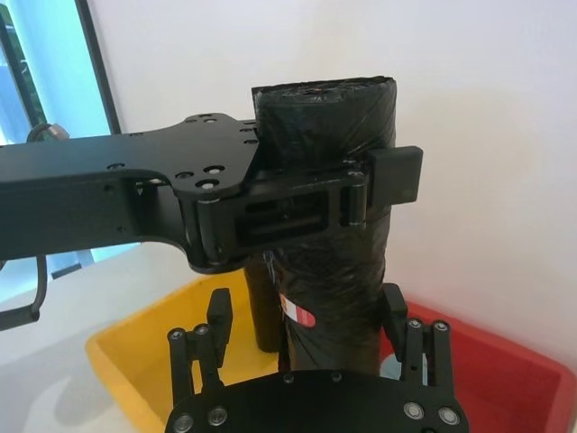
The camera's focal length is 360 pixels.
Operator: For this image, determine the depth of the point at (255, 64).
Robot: It's 17.2 inches away.
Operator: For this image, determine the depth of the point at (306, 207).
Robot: It's 5.3 inches away.
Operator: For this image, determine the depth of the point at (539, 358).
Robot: It's 11.6 inches away.
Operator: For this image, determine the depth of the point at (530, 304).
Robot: It's 12.4 inches away.
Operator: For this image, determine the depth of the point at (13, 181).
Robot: It's 4.7 inches away.
